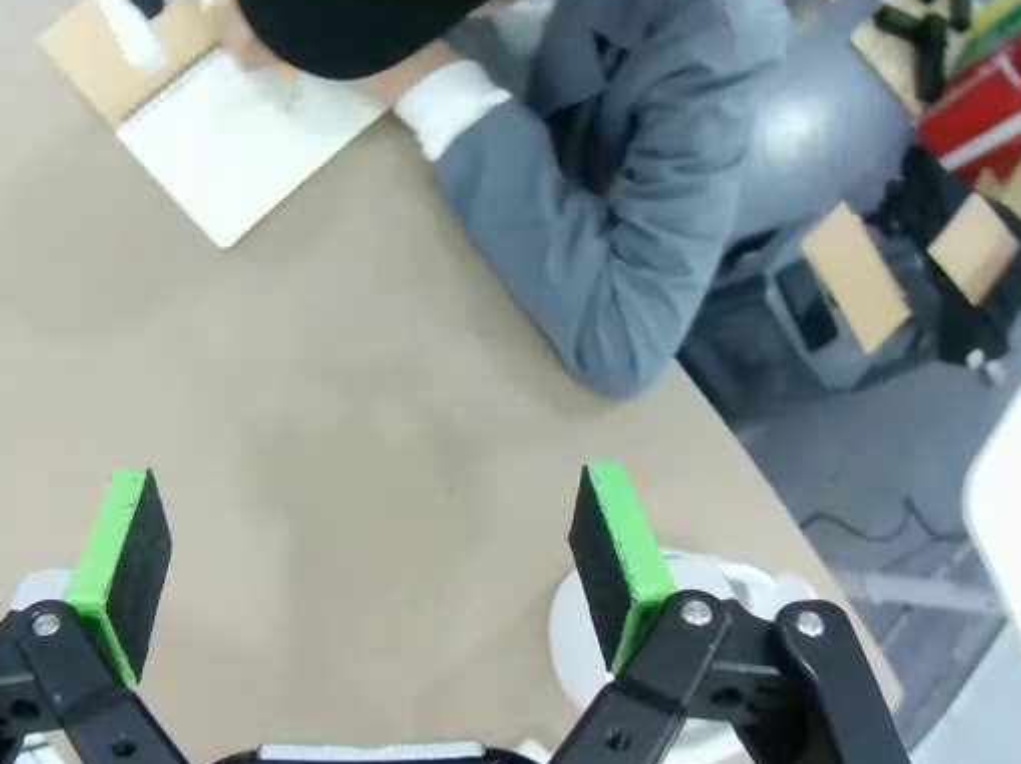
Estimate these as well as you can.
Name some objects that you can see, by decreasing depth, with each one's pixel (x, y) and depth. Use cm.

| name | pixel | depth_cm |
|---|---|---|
| cardboard box | [841, 251] | 114.0 |
| cardboard box | [975, 249] | 112.3 |

